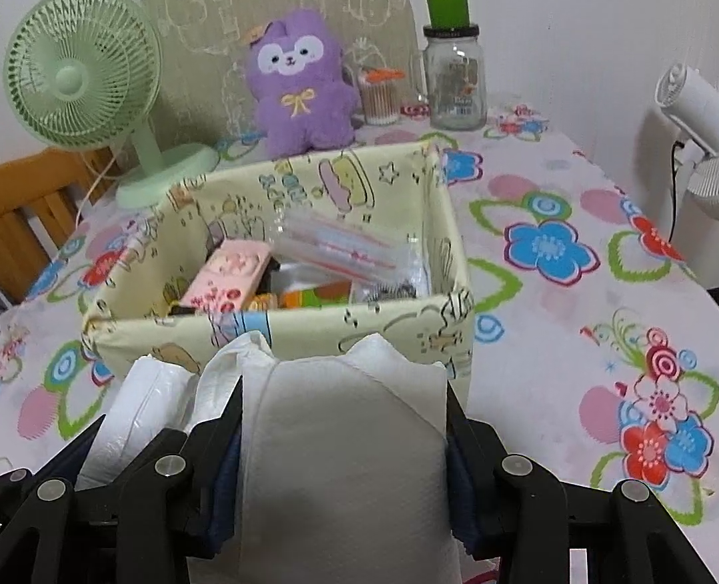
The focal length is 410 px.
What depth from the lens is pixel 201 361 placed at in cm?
17.8

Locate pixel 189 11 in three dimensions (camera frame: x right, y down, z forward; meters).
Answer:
(-0.254, -0.427, 0.478)

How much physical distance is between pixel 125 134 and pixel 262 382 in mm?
480

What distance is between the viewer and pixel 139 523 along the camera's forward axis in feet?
0.18

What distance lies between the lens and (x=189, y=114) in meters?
0.59

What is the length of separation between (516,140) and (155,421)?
48.9 cm

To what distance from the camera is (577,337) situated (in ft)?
0.80

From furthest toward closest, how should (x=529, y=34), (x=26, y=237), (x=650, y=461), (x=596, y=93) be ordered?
1. (x=26, y=237)
2. (x=596, y=93)
3. (x=529, y=34)
4. (x=650, y=461)

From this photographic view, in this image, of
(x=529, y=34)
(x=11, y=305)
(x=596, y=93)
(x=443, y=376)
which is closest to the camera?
(x=443, y=376)

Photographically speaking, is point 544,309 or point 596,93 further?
point 596,93

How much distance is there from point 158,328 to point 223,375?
0.217ft

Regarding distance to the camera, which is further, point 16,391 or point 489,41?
point 489,41

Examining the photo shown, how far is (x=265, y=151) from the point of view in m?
0.55

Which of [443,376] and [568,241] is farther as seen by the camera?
[568,241]

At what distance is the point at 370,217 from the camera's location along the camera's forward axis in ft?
0.96

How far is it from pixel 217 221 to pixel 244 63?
392mm

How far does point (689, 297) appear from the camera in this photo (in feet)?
0.79

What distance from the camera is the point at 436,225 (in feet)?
0.70

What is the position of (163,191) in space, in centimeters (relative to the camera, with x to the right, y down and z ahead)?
(-26.4, -13.5, 49.9)

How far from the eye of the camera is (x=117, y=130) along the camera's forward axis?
415mm

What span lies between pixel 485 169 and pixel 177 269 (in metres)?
0.33

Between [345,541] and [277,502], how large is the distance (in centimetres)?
1.7

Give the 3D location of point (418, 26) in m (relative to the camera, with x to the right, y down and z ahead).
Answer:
(0.093, -0.400, 0.522)
